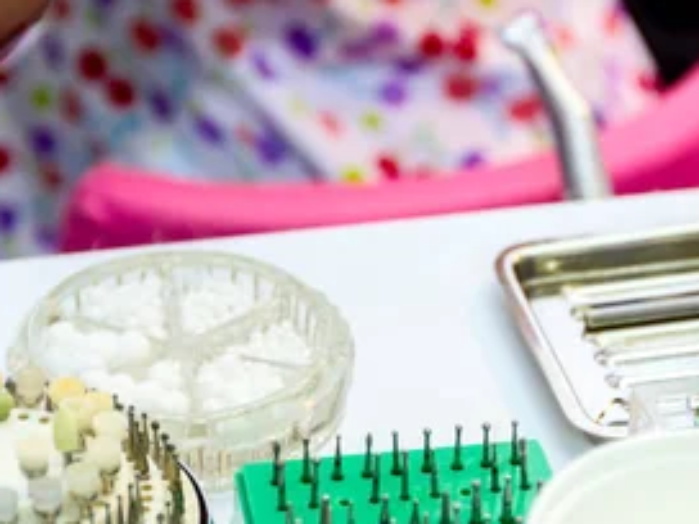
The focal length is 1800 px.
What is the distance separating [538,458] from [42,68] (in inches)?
21.0

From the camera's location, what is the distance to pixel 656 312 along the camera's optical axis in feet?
1.98

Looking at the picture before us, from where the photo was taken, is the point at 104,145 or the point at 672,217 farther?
the point at 104,145

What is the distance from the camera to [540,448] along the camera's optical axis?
511mm

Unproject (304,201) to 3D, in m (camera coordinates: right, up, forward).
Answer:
(-0.02, 0.02, 0.71)

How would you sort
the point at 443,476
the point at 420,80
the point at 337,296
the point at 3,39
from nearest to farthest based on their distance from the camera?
the point at 443,476 < the point at 337,296 < the point at 3,39 < the point at 420,80

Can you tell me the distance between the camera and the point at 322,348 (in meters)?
0.56

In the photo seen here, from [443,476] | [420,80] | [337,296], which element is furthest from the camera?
[420,80]

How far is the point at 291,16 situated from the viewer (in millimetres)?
888

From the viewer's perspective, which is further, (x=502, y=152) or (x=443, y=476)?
(x=502, y=152)

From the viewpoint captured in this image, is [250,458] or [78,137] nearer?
[250,458]

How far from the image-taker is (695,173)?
81 centimetres

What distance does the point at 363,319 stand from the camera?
610 mm

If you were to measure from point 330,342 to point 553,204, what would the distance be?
0.16m

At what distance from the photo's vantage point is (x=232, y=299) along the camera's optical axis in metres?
0.58

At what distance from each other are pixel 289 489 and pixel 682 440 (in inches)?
4.4

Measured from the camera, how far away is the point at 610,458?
434 mm

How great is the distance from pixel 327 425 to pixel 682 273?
15 centimetres

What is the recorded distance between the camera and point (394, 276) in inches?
25.0

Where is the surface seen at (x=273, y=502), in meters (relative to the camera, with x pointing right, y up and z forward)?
(-0.02, -0.06, 0.48)

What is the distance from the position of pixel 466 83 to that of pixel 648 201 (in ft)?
0.83

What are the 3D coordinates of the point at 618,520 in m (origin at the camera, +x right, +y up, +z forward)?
(0.07, -0.06, 0.44)

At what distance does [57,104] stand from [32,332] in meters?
0.42
